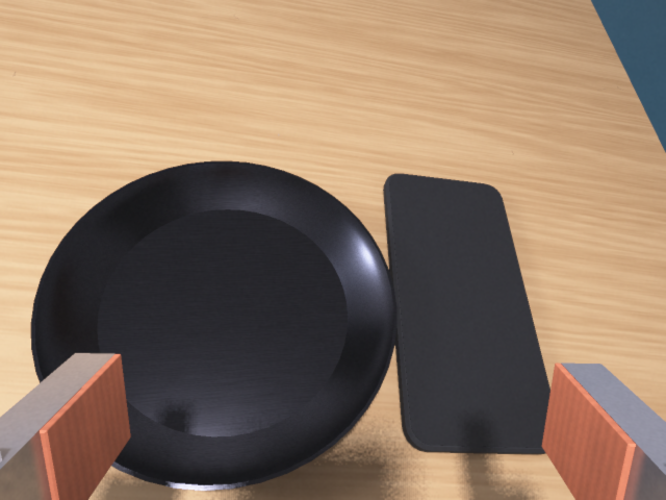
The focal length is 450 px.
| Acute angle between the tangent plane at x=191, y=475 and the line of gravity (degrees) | 45 |
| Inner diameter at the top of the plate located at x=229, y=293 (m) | 0.154 |
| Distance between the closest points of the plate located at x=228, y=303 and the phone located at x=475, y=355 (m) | 0.013 |
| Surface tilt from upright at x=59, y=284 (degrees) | 47 |
